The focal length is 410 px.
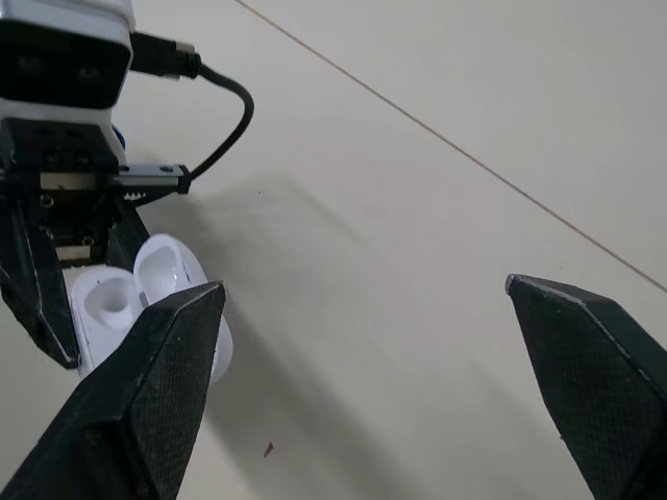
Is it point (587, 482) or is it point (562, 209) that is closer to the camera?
point (587, 482)

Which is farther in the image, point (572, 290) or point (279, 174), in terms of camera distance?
point (279, 174)

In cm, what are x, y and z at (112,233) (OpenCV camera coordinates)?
(-9.5, -0.8, 17.1)

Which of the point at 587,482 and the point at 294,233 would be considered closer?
the point at 587,482

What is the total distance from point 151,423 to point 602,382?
73mm

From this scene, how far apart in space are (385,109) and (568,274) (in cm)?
19.7

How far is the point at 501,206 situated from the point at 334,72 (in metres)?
0.211

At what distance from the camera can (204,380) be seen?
86 millimetres

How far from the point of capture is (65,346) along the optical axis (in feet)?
0.369

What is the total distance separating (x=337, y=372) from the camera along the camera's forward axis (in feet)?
0.699

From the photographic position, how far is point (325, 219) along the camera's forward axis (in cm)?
27.5

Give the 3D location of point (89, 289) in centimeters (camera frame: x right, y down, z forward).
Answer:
(-7.4, 1.1, 12.0)

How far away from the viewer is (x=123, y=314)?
0.410 feet

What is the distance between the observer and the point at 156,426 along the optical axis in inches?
2.50

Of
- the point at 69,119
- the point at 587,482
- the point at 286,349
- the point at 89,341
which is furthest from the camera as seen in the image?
the point at 286,349

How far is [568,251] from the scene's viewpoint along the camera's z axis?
9.49 inches

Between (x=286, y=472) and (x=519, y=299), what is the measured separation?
0.479 feet

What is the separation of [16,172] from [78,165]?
0.020 meters

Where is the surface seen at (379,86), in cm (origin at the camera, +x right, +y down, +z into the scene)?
(3.9, -14.8, 36.1)

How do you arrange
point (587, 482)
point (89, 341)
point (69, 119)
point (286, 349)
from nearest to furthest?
1. point (587, 482)
2. point (89, 341)
3. point (69, 119)
4. point (286, 349)

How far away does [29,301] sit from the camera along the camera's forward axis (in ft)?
0.407

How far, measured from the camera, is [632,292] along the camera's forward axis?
22.2 cm

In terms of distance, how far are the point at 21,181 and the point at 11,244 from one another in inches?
1.02
